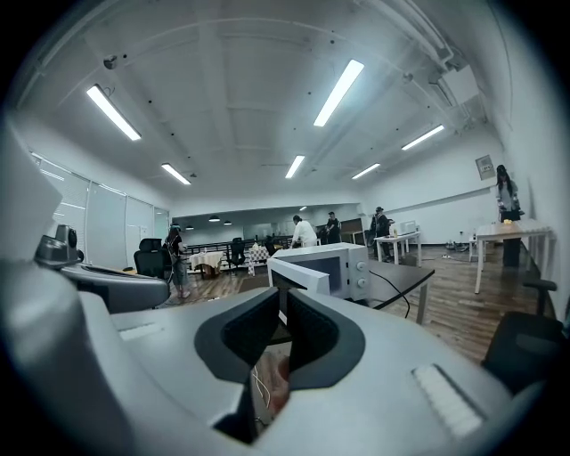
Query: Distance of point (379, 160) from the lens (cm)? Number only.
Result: 409.3
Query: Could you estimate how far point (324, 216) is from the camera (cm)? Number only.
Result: 565.6
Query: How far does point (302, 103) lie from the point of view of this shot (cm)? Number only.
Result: 222.3
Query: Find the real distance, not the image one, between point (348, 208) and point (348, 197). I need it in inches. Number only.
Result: 21.1
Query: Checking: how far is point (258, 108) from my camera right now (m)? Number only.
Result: 2.266
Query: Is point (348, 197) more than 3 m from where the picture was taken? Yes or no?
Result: Yes.
